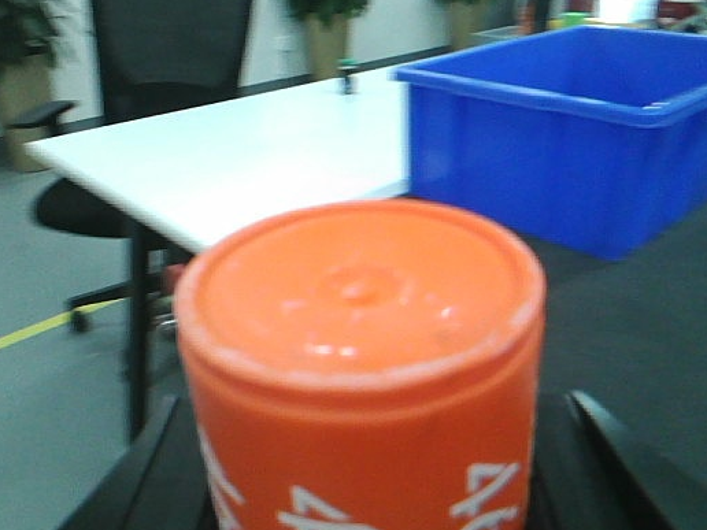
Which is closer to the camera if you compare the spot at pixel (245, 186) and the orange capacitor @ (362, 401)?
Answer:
The orange capacitor @ (362, 401) is nearer the lens.
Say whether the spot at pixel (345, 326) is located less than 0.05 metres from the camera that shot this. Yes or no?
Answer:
No.
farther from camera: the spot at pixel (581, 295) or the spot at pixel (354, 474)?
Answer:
The spot at pixel (581, 295), it's more distant.
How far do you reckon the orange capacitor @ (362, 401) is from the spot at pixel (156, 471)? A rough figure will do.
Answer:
Around 0.04 metres.
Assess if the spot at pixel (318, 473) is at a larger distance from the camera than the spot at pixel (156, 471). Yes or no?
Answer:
No.
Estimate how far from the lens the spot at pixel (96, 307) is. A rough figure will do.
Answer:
2.66 metres from the camera.
